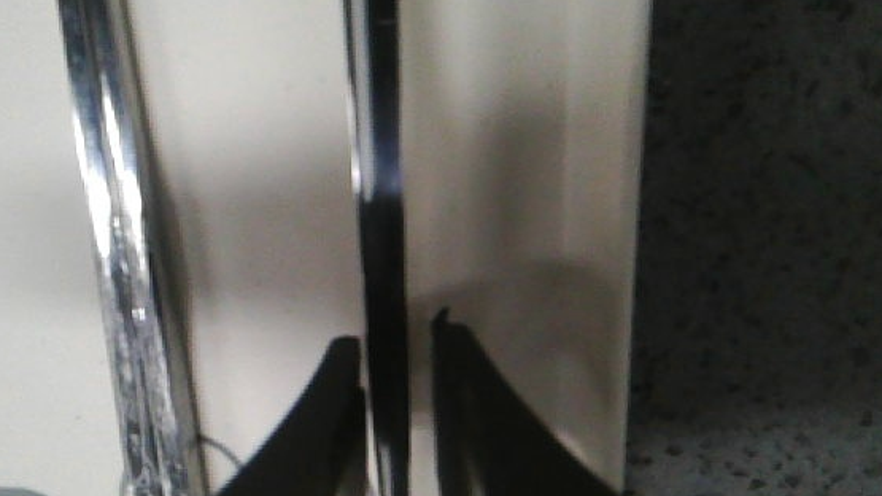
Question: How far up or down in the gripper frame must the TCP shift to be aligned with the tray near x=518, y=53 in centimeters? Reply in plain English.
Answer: Target offset 5 cm up.

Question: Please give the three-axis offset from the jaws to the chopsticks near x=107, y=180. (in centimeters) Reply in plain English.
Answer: 5 cm left, 3 cm up and 2 cm forward in the hand's frame.

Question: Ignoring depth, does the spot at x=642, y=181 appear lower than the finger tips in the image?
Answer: No.

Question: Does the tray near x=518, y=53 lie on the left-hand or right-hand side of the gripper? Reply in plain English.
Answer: Confirmed: right.

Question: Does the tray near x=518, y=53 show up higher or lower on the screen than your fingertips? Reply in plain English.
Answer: In the photo, the tray near x=518, y=53 appears higher than the fingertips.

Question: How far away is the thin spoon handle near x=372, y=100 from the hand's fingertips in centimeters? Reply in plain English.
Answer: roughly 4 cm

